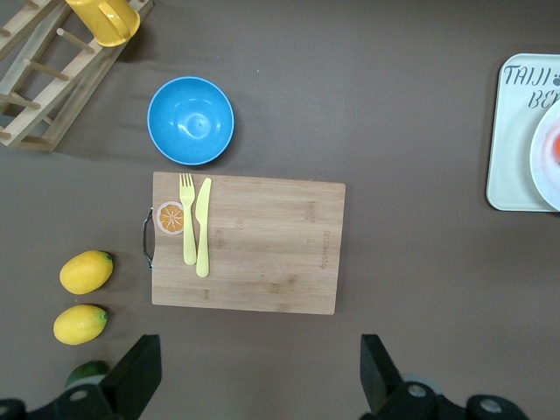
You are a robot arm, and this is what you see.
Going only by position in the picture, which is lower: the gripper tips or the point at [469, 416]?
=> The point at [469, 416]
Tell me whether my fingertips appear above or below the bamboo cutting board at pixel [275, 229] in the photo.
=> Below
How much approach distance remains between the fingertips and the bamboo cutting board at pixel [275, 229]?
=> Around 0.427 meters
